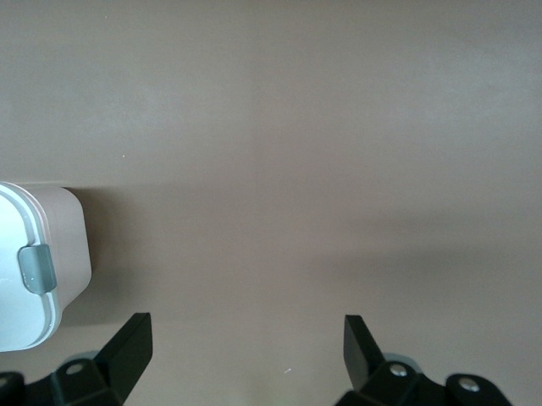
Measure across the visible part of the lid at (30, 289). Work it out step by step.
True size ≈ 20.3 cm
Edge pixels: (30, 195), (30, 347)
Size in pixels = 347 - 195 = 152 px
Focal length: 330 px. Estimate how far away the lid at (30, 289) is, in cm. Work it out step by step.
Distance from the camera = focal length × true size / size in pixels = 330 × 20.3 / 152 = 44.1 cm
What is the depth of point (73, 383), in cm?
9.9
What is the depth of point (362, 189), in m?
0.560
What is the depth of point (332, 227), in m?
0.571
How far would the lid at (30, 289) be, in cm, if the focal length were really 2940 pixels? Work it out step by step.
Distance from the camera = focal length × true size / size in pixels = 2940 × 20.3 / 152 = 392.6 cm
